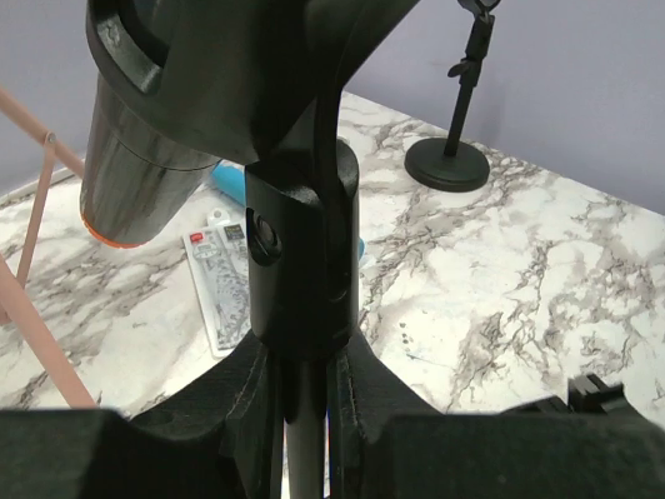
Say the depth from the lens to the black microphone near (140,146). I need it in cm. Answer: 10.9 centimetres.
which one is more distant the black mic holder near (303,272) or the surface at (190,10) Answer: The black mic holder near (303,272).
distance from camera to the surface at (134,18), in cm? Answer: 8.3 centimetres.
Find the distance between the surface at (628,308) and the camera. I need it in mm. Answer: 491 millimetres.
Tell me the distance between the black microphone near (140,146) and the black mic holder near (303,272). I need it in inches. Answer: 1.9 inches.
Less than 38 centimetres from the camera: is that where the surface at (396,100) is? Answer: No.
